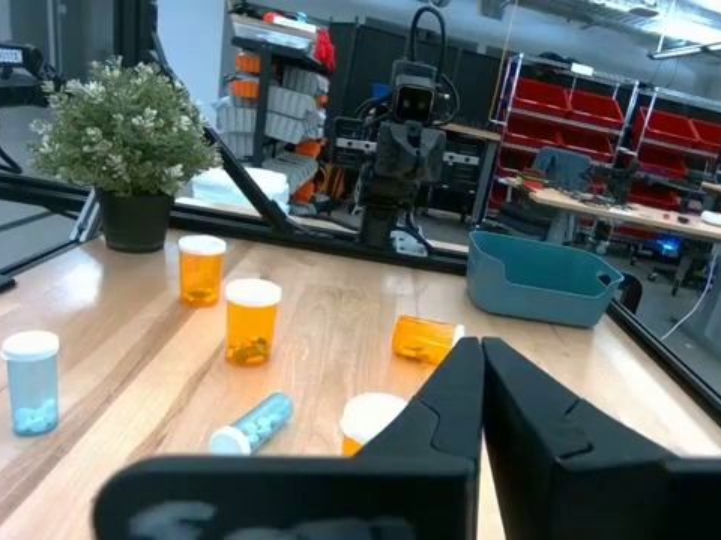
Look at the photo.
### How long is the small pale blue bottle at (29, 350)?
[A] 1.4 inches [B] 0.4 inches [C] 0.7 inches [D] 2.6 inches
D

